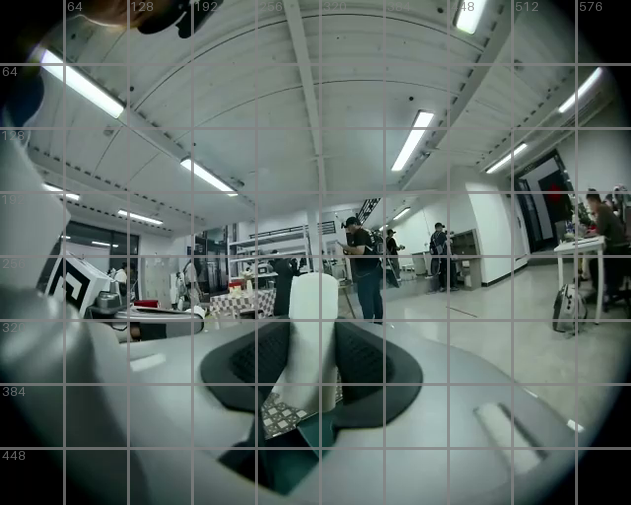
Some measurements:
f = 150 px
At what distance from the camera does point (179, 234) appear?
4.19 m
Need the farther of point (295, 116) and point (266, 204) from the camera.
point (266, 204)
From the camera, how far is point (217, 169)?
2.18 m
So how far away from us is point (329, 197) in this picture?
3.75 m
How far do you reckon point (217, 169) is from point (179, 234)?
3.76 m
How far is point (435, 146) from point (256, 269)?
4.35 m
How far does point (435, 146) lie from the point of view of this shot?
1.80 m
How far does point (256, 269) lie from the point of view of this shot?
3.36 m
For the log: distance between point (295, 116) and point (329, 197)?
2.34 m
